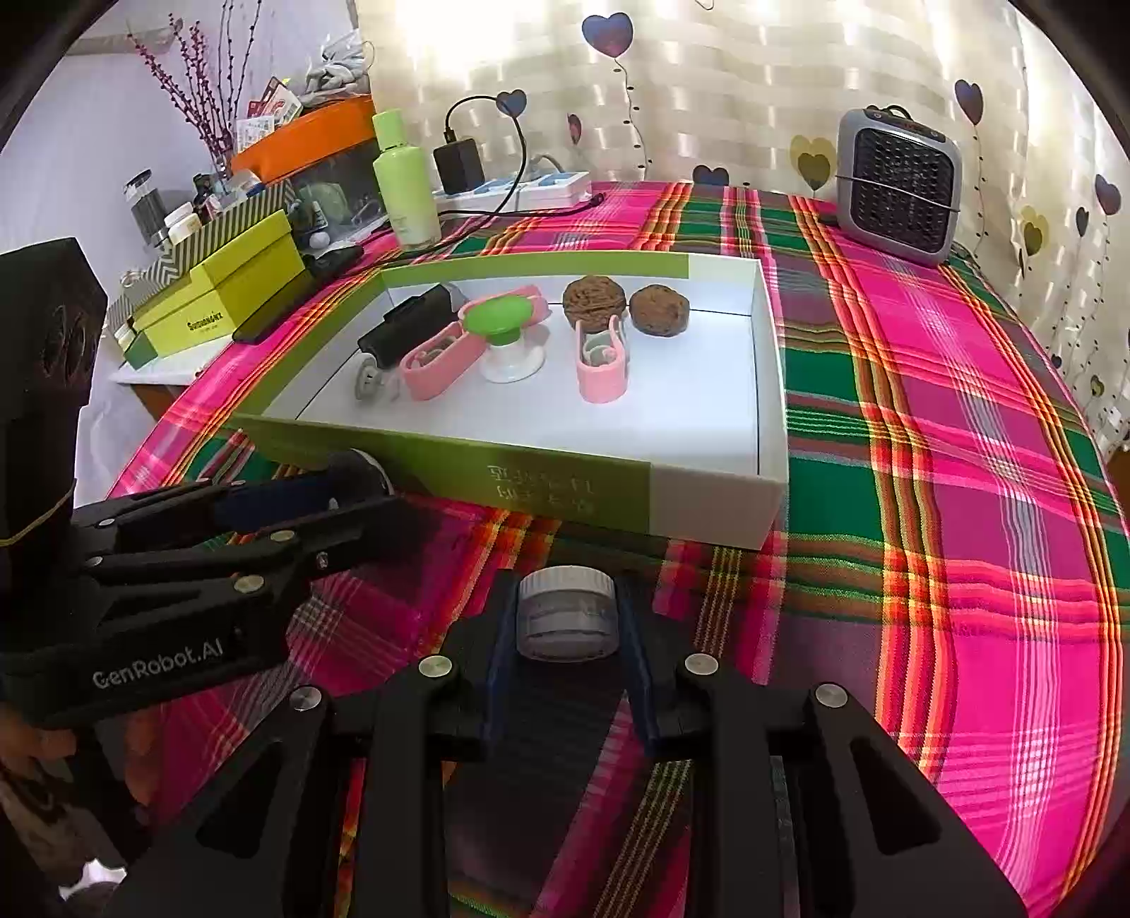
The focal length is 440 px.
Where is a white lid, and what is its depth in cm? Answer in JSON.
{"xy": [566, 580], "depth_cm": 10.8}
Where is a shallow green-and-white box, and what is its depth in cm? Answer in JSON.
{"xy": [707, 509], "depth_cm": 11.8}
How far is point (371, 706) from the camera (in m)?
0.070
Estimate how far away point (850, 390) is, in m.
0.166
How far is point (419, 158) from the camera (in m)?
0.316
